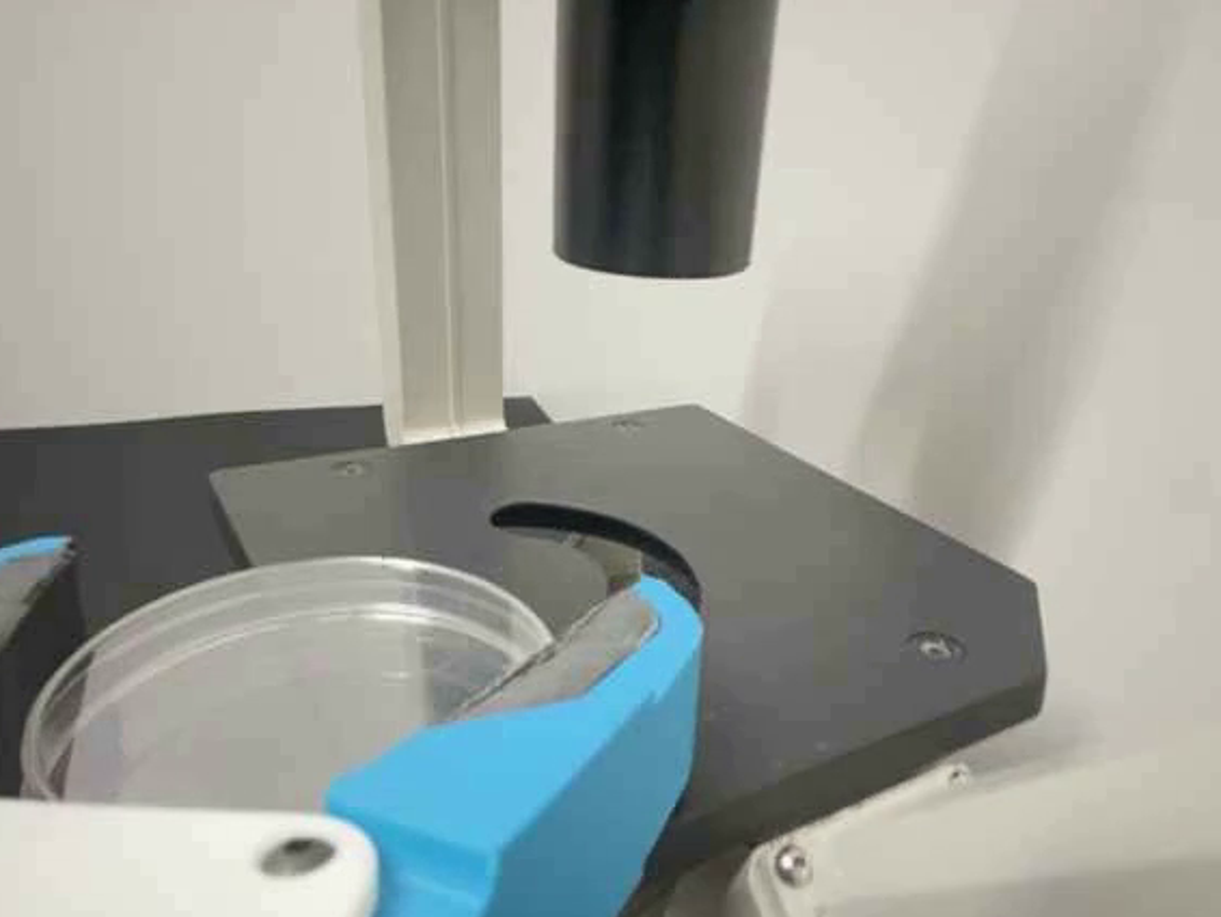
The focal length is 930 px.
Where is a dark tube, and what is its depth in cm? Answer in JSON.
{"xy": [663, 83], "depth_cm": 19.2}
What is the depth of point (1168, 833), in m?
0.118
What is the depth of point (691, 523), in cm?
29.0
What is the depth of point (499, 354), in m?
0.386
